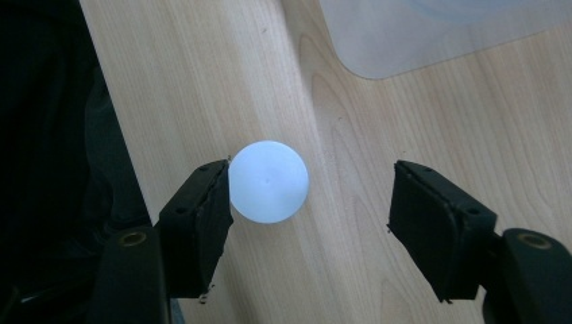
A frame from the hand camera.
**I want to know how far pixel (312, 247) is from the camera.**
about 19.5 cm

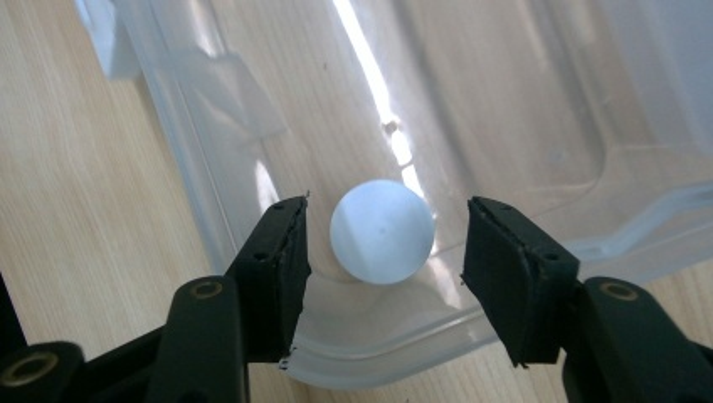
**I want to know how far pixel (140, 257) is from the camera.**
about 19.3 cm

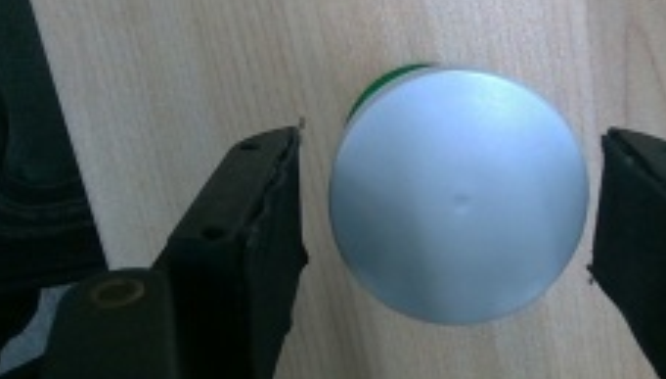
**I want to know how far pixel (268, 66) is from the camera.**
about 14.6 cm

